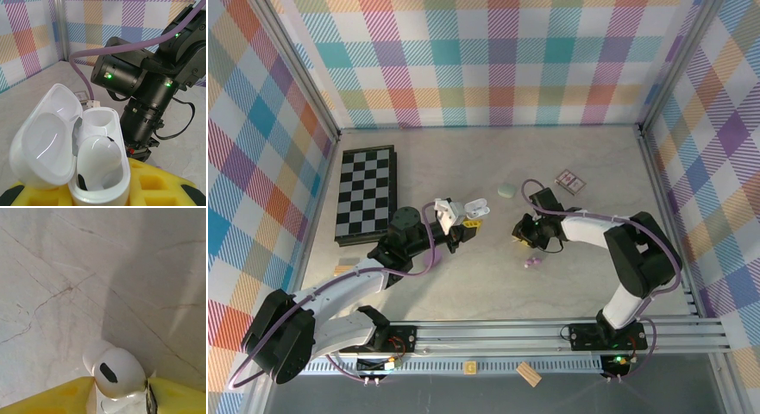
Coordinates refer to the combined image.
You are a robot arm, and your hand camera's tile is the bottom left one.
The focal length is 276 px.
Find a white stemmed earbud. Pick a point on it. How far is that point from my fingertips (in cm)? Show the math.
Where the fingertips would meet: at (121, 391), depth ≈ 9.3 cm
White stemmed earbud: at (118, 376), depth ≈ 8.4 cm
Ahead = object depth - fingertip depth = 8.4 - 9.3 = -0.9 cm
Right of the fingertips ≈ -0.1 cm
Down from the fingertips ≈ -0.8 cm
Total distance = √(ahead² + right² + down²) = √((-0.9)² + (-0.1)² + (-0.8)²) = 1.2 cm
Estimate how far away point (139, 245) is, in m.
0.076
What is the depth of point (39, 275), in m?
0.105
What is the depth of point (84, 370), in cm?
11.1
